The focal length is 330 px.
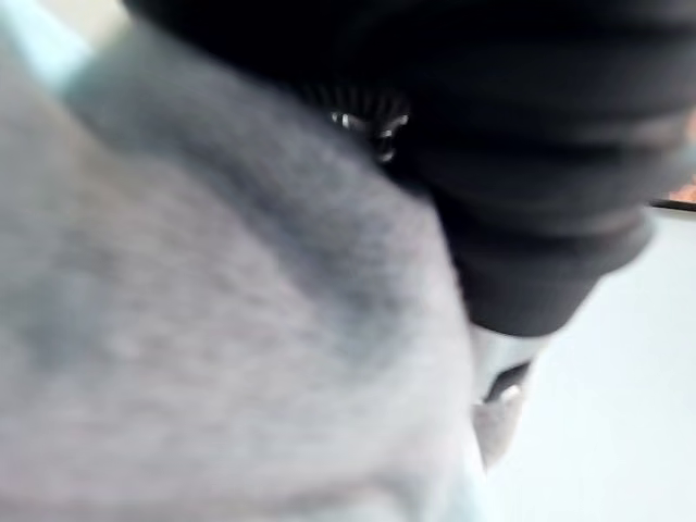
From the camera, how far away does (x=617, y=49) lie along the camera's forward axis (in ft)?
0.215

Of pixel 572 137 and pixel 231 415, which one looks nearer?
pixel 231 415

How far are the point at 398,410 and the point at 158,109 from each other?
3.02 inches

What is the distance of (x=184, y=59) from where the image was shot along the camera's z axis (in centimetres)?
6.0

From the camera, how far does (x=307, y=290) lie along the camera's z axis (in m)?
0.069

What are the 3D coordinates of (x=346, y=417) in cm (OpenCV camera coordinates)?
(-0.2, 2.8, 6.3)

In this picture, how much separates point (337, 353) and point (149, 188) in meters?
0.048

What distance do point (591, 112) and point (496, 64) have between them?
23 millimetres

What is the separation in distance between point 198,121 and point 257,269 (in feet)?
0.113

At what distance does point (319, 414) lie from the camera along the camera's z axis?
62mm

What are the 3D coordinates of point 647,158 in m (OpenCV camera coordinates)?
(0.058, -0.022, 0.065)

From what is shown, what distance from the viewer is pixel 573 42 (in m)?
0.067

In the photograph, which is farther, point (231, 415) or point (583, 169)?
point (583, 169)

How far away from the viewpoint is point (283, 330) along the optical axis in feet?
0.205

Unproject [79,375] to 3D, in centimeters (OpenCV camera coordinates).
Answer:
(-4.0, 1.5, 4.7)

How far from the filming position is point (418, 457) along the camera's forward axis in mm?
73

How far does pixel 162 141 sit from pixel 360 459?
0.075 m

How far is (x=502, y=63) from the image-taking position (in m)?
0.072

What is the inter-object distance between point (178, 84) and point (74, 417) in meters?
0.059

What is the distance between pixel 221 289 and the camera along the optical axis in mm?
62
